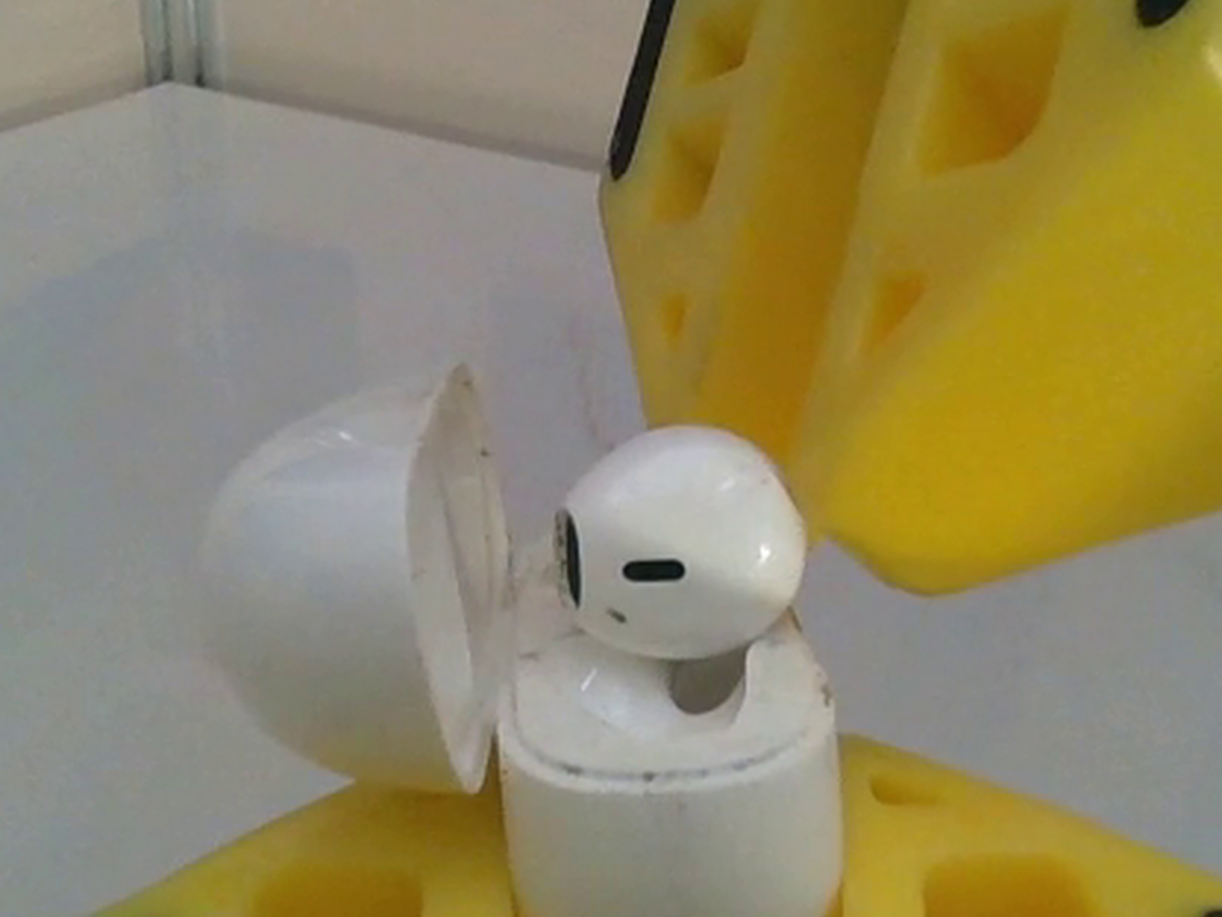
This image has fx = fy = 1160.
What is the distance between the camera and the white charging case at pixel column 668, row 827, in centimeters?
Approximately 6.0 cm.
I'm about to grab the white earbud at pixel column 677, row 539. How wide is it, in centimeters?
It measures about 1.4 cm.
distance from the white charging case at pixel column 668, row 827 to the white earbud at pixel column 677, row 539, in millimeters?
It comes to 15 mm.
